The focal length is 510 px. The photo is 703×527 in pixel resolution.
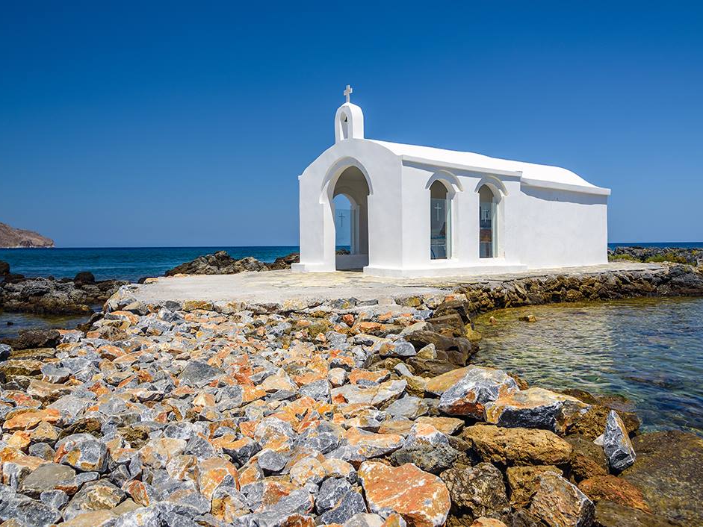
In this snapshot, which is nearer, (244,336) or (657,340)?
(244,336)

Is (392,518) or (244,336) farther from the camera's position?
(244,336)

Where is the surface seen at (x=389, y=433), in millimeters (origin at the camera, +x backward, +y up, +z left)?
(-4209, -1396, -312)

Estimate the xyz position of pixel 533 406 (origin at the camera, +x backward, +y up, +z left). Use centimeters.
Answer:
(-409, -114, -145)

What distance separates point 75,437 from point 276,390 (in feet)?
6.10

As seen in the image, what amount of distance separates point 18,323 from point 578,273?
1713 cm

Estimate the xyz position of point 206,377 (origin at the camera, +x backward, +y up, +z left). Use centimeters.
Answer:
(-583, -130, 166)

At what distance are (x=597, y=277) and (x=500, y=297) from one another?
5.17 metres

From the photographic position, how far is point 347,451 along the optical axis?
3826 mm

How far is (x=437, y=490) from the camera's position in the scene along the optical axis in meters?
3.40

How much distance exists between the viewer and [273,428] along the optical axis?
4.19 metres

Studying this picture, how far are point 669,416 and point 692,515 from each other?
93.8 inches

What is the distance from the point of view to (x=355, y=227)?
67.4ft

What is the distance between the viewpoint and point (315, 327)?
320 inches

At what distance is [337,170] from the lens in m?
16.6

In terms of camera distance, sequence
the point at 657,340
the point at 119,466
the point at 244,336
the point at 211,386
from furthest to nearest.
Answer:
1. the point at 657,340
2. the point at 244,336
3. the point at 211,386
4. the point at 119,466

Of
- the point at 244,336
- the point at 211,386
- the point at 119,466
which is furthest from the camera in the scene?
the point at 244,336

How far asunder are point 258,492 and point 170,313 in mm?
6245

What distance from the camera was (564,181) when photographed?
2109 cm

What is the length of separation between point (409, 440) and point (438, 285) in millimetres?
8258

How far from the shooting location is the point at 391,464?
150 inches

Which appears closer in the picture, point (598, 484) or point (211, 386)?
point (598, 484)

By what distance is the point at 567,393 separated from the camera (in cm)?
545
